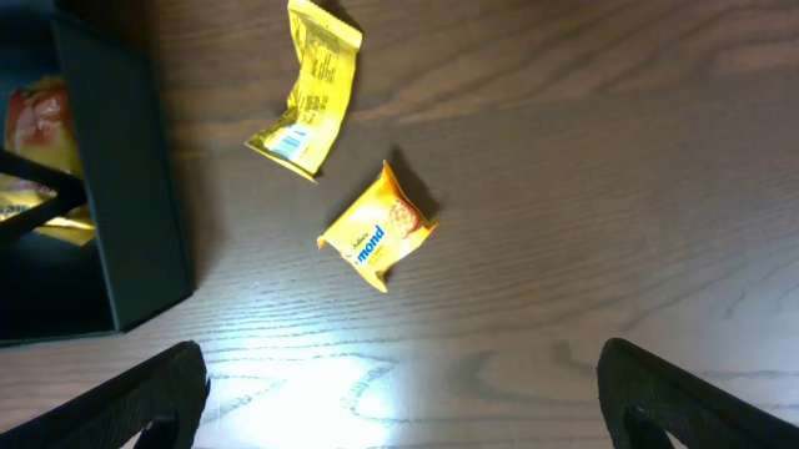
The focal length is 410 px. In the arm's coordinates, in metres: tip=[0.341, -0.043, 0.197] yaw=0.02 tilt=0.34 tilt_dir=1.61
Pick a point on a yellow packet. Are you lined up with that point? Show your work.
Yellow packet: pixel (381, 230)
Going straight down, the gripper lands at: (398, 251)
Offset right in the picture ≈ -0.012 m
Offset up in the picture ≈ 0.015 m
Picture right, in the arm's axes = (cos(yaw), sin(yaw)) = (cos(0.02), sin(0.02)) = (1.000, 0.020)
Picture up, in the arm's axes = (-sin(yaw), cos(yaw)) = (-0.020, 1.000)
Move = offset right · picture right + offset up · picture up = -0.012 · (1.000, 0.020) + 0.015 · (-0.020, 1.000) = (-0.012, 0.015) m
New position = tip + move = (0.341, -0.043) + (-0.012, 0.015) = (0.329, -0.028) m
Distance to move = √((-0.012)² + 0.015²) = 0.019 m
Lined up (within 0.02 m)? 0.019 < 0.02, so yes
